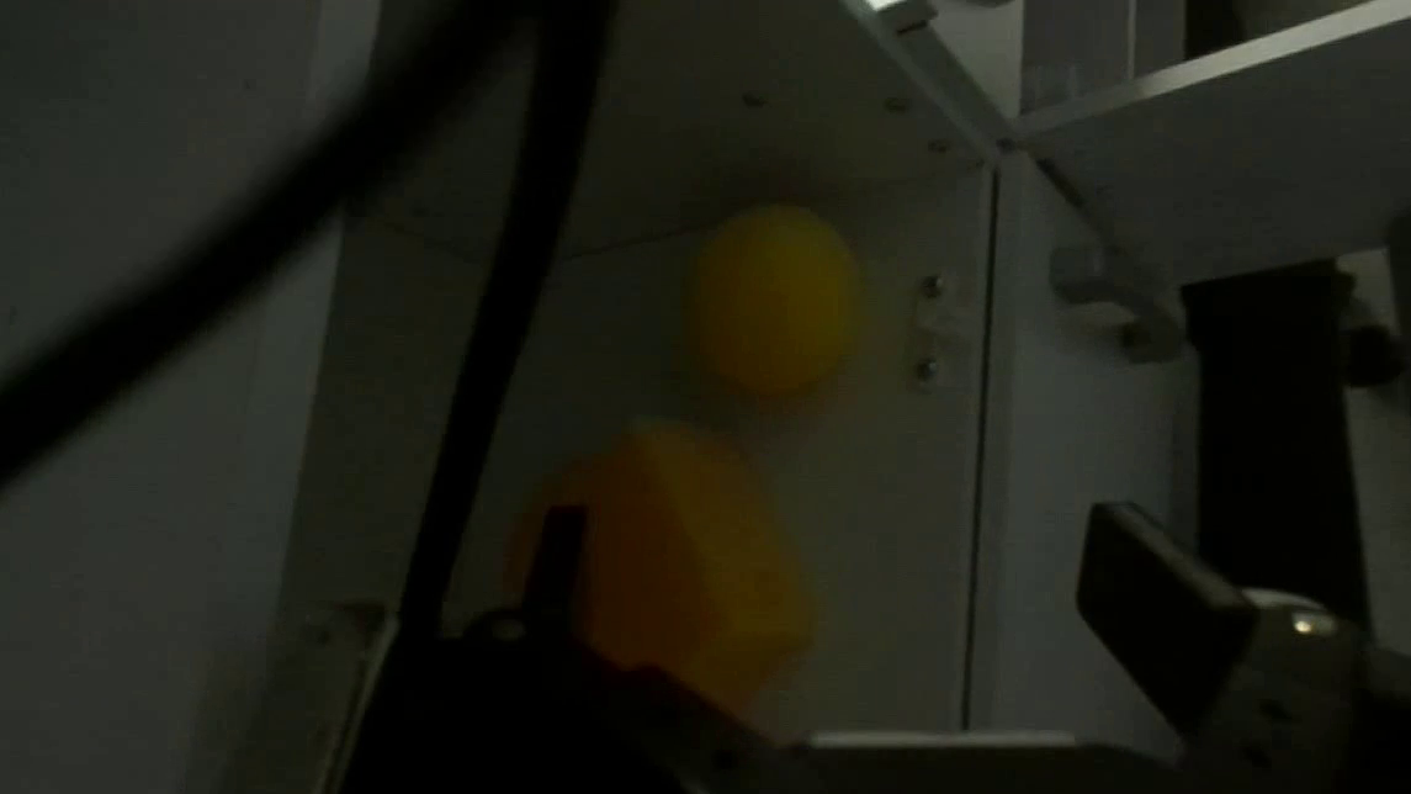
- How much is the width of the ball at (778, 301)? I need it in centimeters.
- 6.7 cm
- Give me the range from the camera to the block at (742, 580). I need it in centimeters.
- 31.9 cm
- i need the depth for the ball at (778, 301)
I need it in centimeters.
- 32.7 cm
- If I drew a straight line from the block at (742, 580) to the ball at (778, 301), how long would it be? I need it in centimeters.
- 10.1 cm
